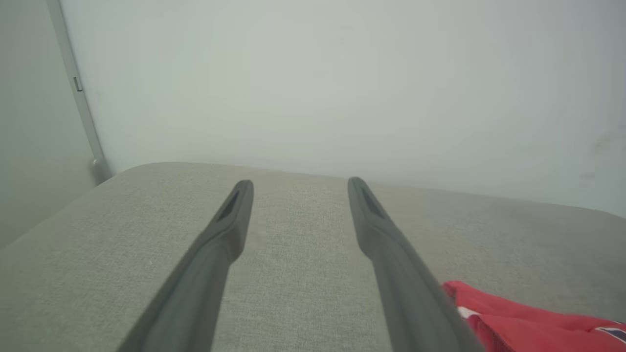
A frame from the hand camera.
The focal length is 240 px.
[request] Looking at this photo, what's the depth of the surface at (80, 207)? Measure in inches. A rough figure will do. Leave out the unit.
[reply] 13
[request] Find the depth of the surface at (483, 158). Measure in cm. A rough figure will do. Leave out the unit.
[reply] 64
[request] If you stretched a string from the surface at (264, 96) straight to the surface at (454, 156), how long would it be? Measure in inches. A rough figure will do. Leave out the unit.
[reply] 21
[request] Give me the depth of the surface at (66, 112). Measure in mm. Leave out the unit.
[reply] 595
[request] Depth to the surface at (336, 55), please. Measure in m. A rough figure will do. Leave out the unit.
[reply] 0.56
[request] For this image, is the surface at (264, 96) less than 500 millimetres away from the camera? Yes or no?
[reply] No
